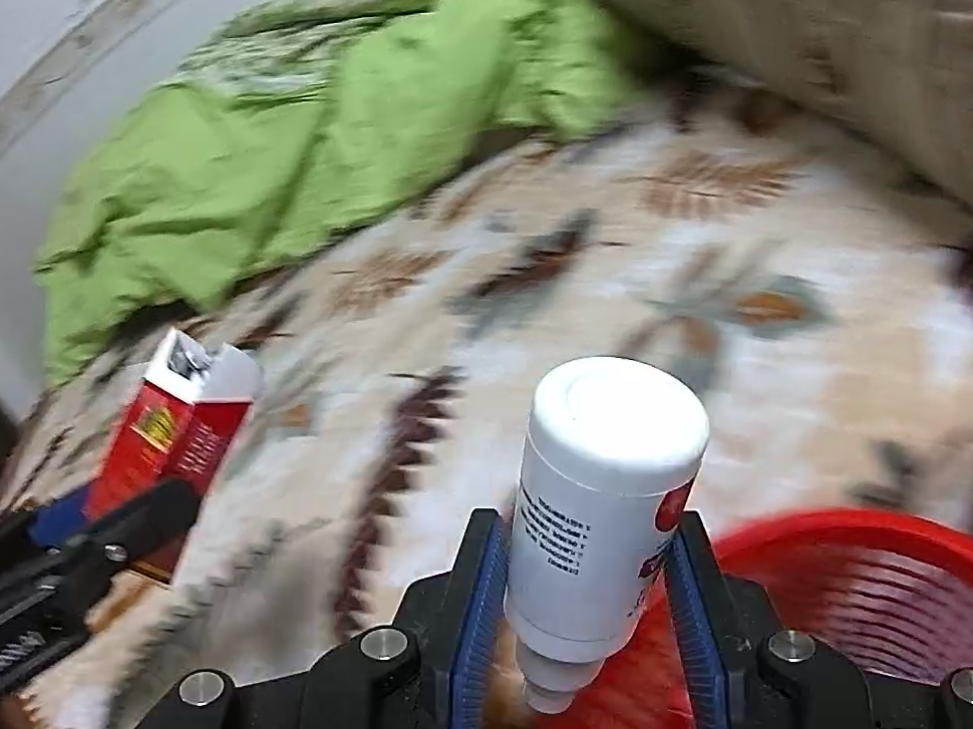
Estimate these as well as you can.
| width across the white bottle | 3 cm. |
| depth at the red basket | 21 cm. |
| camera depth of the white bottle | 10 cm. |
